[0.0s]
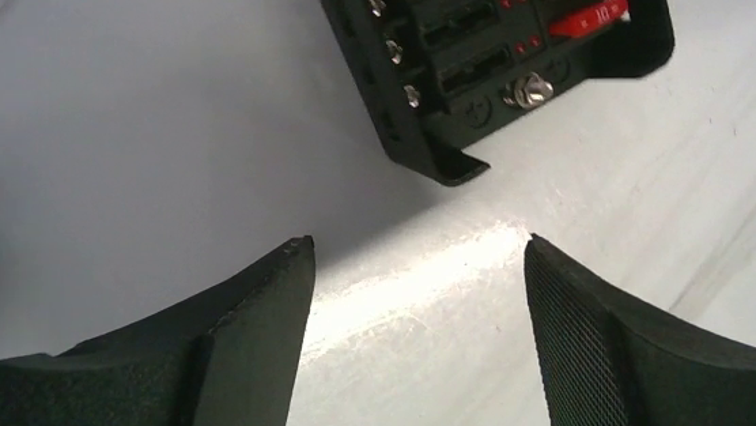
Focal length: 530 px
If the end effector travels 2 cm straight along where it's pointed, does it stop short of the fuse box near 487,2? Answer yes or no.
Yes
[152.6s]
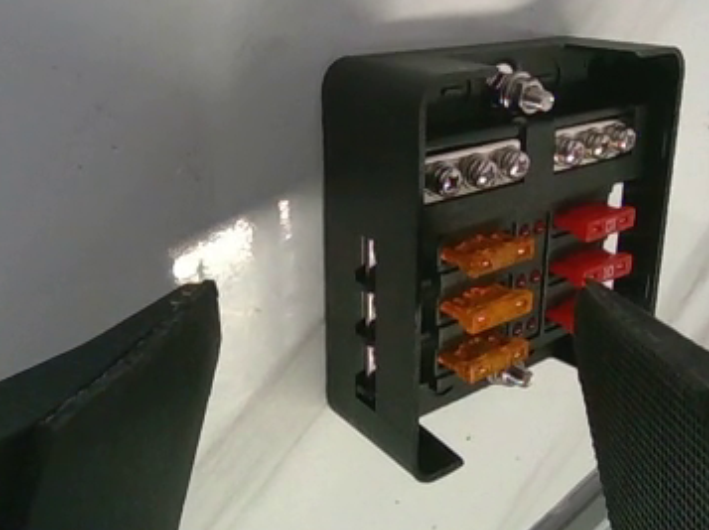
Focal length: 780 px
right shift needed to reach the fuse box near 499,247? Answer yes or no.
Yes
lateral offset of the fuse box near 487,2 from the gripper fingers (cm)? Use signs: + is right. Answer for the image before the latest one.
2.3
